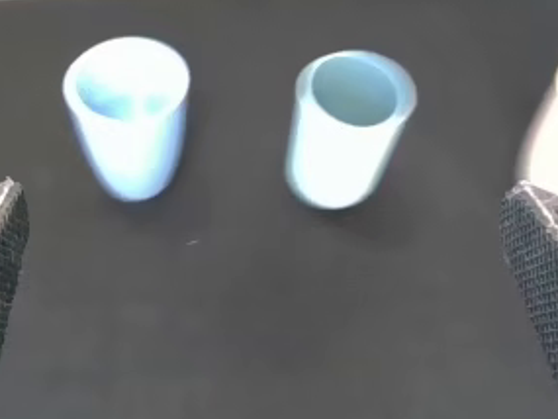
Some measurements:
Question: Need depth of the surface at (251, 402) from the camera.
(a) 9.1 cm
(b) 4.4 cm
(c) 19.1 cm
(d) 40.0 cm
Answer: (d)

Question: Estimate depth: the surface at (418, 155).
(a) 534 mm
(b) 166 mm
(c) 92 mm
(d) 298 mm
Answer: (a)

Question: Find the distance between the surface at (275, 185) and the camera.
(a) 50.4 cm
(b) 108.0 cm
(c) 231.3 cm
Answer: (a)

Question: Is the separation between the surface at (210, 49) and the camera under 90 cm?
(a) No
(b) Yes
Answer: (b)

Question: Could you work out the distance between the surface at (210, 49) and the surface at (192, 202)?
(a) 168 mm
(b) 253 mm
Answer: (a)

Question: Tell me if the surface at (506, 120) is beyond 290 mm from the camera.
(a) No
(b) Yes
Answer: (b)

